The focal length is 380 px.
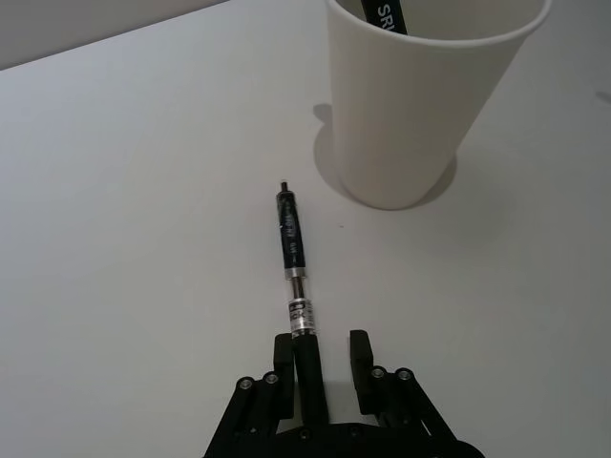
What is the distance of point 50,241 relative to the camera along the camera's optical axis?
0.680 feet

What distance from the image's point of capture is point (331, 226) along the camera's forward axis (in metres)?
0.23

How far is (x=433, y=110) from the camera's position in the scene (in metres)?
0.16

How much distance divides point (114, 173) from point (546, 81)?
0.34 m

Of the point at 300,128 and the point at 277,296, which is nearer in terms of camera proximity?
the point at 277,296

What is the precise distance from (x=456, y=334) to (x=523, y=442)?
59 millimetres

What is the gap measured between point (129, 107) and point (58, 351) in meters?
0.16

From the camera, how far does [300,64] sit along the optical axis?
29.1 centimetres

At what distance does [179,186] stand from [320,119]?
10.8cm

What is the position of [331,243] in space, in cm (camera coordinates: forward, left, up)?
(22.7, -1.6, -0.8)

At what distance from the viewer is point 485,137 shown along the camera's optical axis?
275 millimetres

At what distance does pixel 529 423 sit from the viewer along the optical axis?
0.631 ft

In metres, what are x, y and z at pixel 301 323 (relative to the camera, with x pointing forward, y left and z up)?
(0.191, 0.002, -0.047)

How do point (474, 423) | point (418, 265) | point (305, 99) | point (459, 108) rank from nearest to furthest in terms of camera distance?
point (459, 108) → point (474, 423) → point (418, 265) → point (305, 99)

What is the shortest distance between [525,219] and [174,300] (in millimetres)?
226

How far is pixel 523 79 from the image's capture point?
30.8 cm

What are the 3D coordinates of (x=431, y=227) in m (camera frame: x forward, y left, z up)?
(0.239, -0.081, 0.002)

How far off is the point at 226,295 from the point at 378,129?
118mm

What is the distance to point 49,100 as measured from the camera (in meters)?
0.26

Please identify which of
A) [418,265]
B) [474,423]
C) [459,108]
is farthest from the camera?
[418,265]

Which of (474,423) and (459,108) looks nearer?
(459,108)

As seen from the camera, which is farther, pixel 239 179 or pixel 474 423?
pixel 239 179

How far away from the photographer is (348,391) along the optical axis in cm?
18.8
